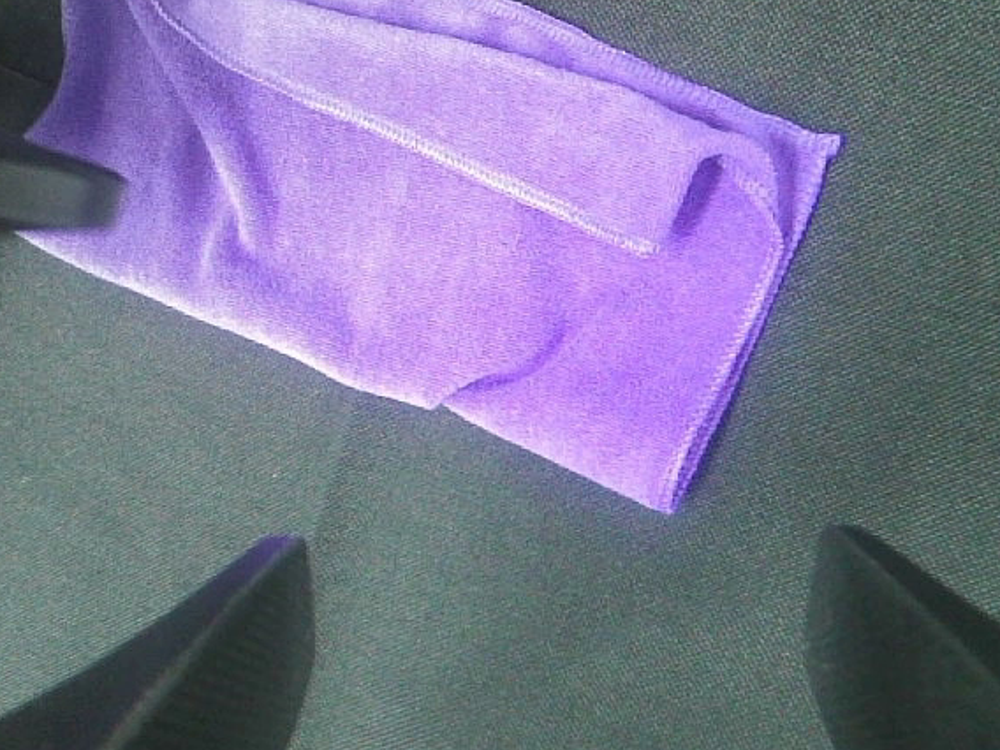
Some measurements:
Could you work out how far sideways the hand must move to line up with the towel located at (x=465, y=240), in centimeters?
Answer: Estimate: 3.2 centimeters to the left.
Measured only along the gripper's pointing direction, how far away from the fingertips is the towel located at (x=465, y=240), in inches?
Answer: Still 8.4 inches.
